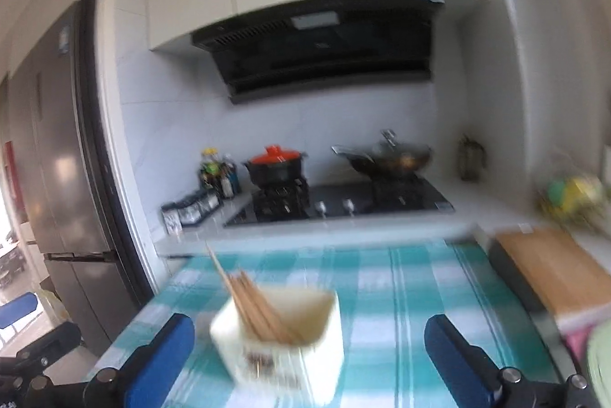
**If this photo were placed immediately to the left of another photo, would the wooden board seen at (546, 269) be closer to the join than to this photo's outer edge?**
Yes

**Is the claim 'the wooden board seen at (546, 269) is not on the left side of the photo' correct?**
Yes

